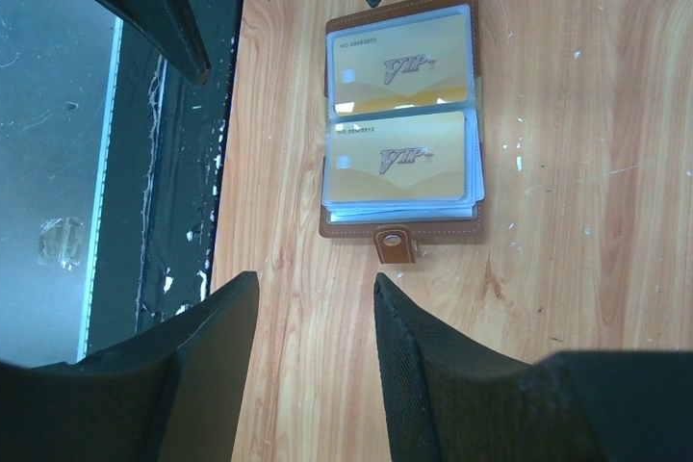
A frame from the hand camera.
- the wallet at (429, 183) horizontal offset from tool tip: 7 cm to the right
- forward TCP travel left to the wallet at (429, 183): 10 cm
